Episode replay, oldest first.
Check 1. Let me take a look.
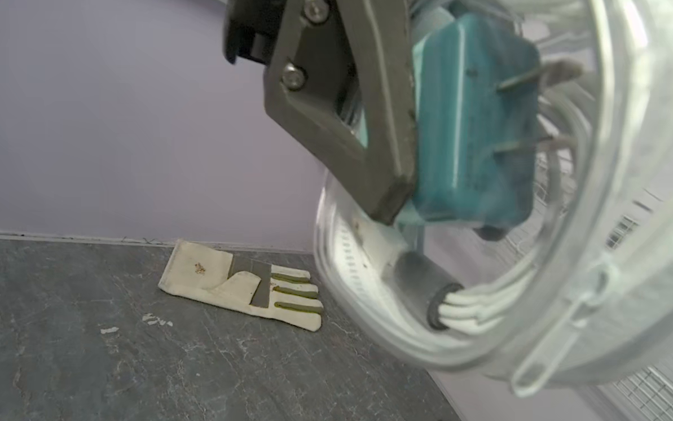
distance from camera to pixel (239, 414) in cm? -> 46.7 centimeters.
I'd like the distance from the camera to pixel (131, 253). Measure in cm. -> 62.4 centimeters.
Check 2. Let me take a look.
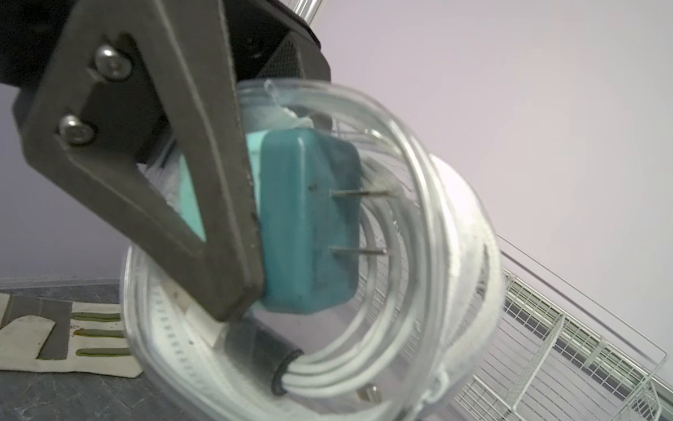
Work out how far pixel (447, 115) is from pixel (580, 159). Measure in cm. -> 19.4 centimeters.
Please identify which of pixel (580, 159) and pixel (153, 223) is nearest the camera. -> Pixel (153, 223).
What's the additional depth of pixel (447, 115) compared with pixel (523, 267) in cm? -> 9.2 centimeters.
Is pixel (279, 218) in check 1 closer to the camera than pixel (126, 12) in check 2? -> No.
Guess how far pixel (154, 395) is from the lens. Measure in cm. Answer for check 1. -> 44.7 centimeters.
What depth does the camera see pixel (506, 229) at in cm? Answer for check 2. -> 50.0 centimeters.
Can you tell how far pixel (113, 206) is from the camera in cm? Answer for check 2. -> 8.4 centimeters.
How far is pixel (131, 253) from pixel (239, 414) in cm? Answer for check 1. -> 30.6 centimeters.
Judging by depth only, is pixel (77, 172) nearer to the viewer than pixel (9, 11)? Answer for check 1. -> No.
